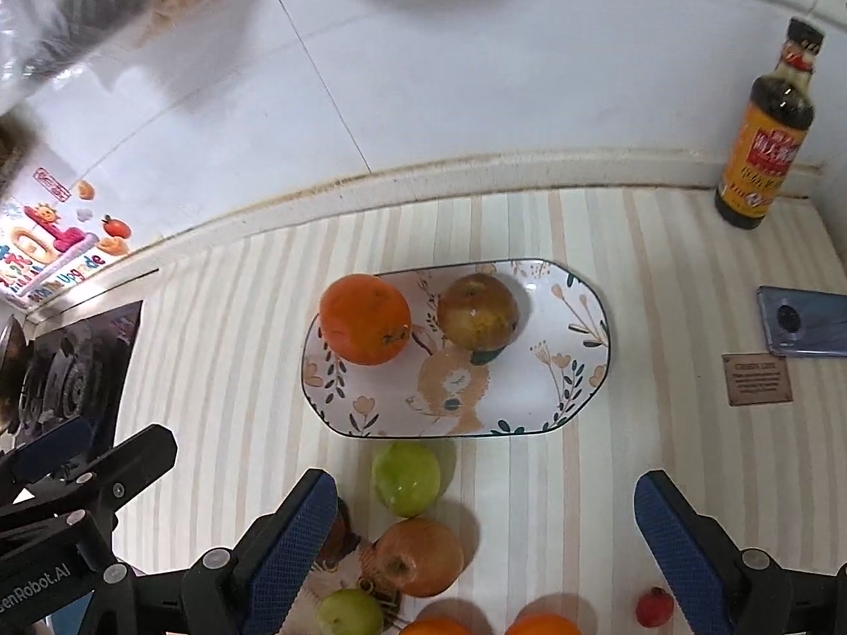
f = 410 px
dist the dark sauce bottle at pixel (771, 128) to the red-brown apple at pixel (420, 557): 448 mm.
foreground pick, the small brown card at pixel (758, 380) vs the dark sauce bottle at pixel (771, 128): The dark sauce bottle.
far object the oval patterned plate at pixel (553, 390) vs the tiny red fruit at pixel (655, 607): The oval patterned plate.
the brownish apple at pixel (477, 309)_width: 62 mm.
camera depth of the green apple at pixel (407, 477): 289 mm.
